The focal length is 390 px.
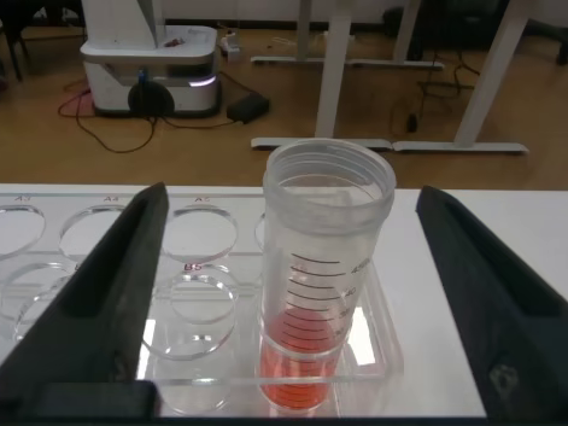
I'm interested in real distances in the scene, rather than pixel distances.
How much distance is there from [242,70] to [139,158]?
100.7cm

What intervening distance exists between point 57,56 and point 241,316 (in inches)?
105.90

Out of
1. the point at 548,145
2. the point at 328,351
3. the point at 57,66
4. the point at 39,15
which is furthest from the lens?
the point at 39,15

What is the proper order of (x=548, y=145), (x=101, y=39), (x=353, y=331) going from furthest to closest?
(x=548, y=145) → (x=101, y=39) → (x=353, y=331)

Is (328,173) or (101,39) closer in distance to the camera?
(328,173)

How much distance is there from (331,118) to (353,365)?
1.443 metres

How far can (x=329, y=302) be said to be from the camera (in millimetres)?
99

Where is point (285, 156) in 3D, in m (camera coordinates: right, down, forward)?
(0.000, -0.013, 0.090)

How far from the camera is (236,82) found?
2.102 m

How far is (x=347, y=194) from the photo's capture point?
8.8 cm

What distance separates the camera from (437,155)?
1667 mm

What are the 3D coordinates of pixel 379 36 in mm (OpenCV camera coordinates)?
(693, -1288, 2877)

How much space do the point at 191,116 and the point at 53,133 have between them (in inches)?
23.46

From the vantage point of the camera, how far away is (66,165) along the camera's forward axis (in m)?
1.446

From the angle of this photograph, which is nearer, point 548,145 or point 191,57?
point 191,57

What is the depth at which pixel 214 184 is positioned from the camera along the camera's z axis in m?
1.421

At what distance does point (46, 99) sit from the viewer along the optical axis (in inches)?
72.82

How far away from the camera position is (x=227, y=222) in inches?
6.06

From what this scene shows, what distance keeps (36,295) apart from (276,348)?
117 mm

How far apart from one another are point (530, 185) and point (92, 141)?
176.5cm

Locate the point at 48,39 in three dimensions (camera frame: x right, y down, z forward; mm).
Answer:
(-1556, -1150, 2470)

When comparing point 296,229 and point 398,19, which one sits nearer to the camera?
point 296,229

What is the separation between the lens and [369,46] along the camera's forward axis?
8.861 feet
